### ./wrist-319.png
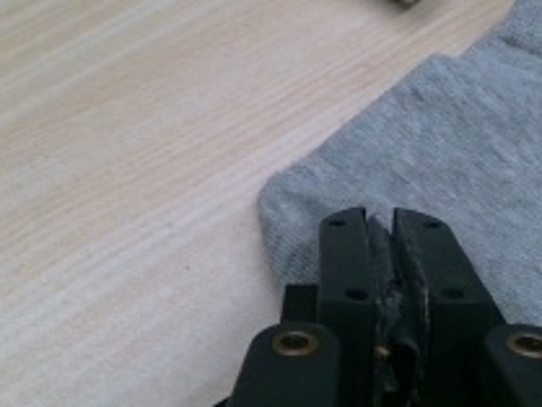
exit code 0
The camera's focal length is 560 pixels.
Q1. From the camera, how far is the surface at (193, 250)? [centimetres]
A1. About 12.3 cm from the camera.

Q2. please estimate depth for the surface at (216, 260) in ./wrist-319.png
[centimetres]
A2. Maybe 12.1 cm.

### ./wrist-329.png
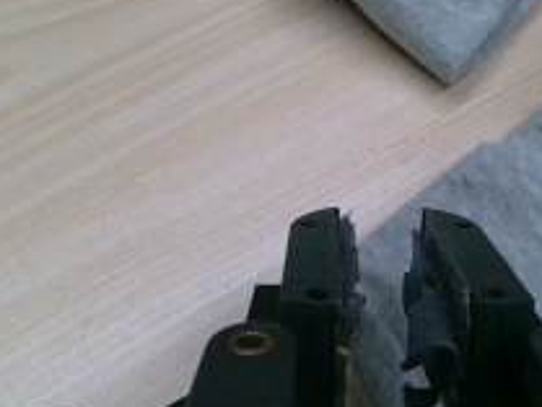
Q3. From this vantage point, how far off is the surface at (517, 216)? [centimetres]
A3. Somewhere near 13.5 cm.

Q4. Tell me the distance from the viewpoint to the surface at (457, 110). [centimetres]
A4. It's 16.3 cm away.

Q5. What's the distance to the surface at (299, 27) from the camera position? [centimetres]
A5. The surface at (299, 27) sits about 18.5 cm away.

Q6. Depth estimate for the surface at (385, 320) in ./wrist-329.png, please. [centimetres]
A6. 10.7 cm, roughly.

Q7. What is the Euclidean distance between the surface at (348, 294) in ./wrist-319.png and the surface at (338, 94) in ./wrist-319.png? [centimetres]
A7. It comes to 7.7 cm.

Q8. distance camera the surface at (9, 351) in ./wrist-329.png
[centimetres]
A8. 12.8 cm from the camera.

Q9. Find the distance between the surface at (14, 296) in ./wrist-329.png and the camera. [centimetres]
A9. It's about 13.6 cm away.

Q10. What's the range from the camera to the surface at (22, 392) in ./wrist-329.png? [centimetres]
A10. It's about 12.3 cm away.

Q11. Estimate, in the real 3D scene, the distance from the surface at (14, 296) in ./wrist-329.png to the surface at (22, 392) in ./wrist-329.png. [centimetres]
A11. About 2.3 cm, straight-line.

